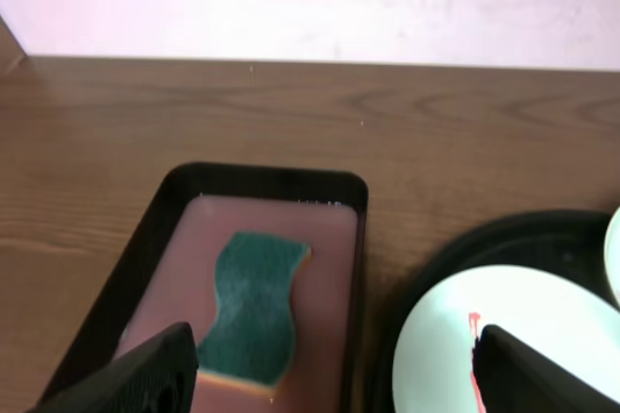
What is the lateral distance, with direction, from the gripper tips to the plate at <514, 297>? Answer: Right by 0.140 m.
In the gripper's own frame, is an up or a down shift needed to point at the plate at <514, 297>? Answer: Down.
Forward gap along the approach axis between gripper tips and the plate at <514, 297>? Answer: About 0.164 m.
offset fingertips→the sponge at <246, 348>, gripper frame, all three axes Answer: Left by 0.060 m, down by 0.122 m, forward by 0.115 m.
